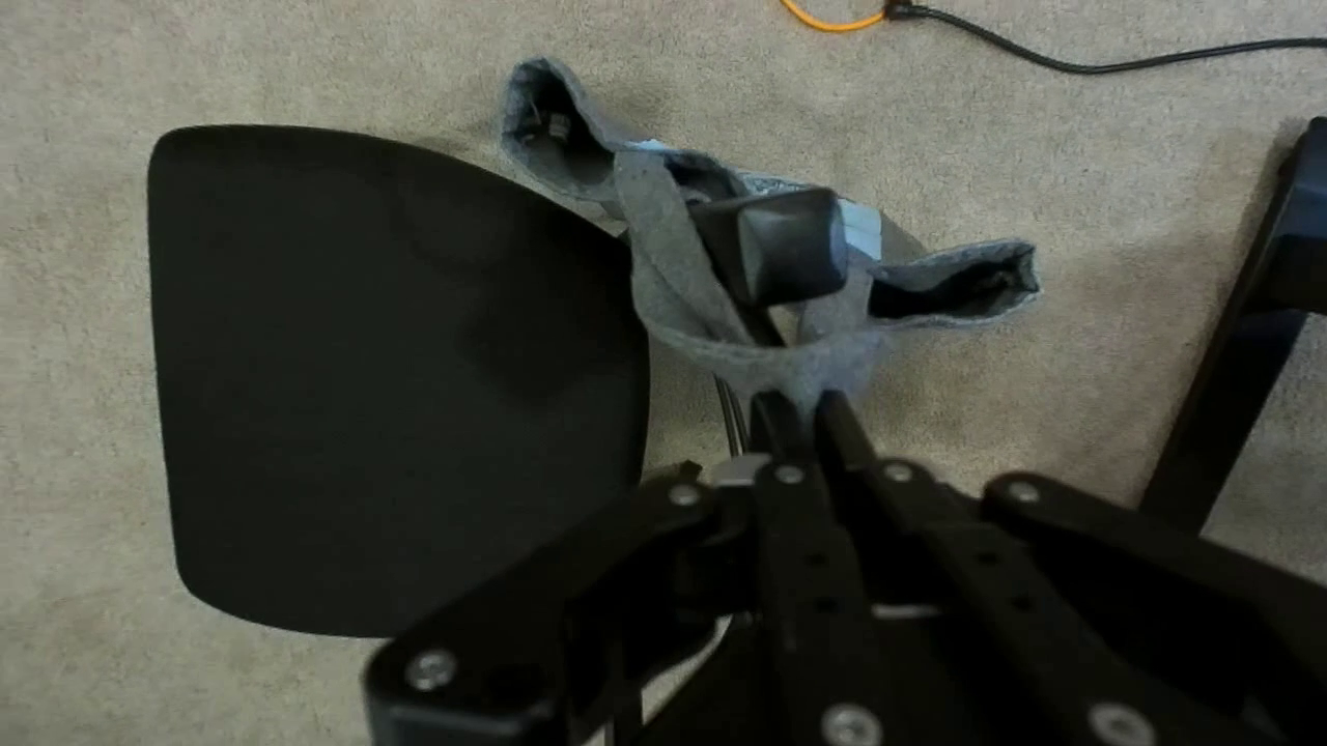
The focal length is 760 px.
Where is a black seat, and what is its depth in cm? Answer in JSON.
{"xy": [402, 359], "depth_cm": 63.7}
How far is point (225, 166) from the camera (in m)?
0.615
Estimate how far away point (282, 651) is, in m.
1.297
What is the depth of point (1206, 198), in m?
0.974
